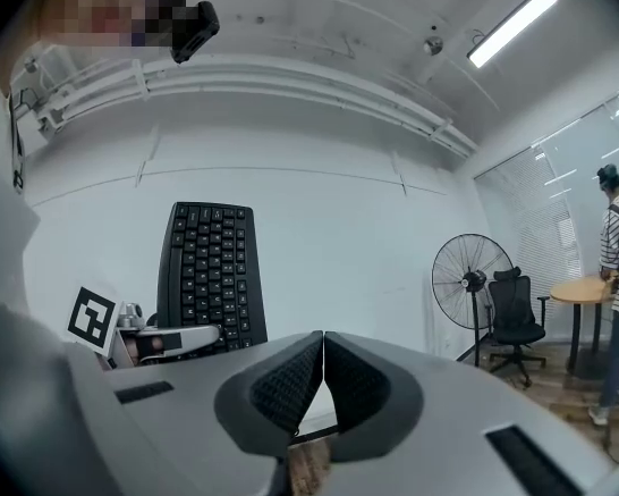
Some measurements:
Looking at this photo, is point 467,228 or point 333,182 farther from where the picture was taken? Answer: point 467,228
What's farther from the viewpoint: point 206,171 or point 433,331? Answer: point 433,331
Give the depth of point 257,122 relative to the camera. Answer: 1.41m
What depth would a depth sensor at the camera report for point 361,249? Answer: 1.35m
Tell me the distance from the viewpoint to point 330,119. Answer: 1.66m
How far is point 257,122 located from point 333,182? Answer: 0.95m
